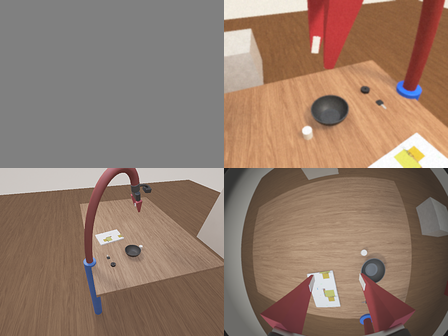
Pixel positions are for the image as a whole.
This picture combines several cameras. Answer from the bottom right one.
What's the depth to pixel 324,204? 17.4 inches
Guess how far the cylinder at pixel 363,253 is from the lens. 14.9 inches
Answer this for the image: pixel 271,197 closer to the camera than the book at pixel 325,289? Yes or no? no
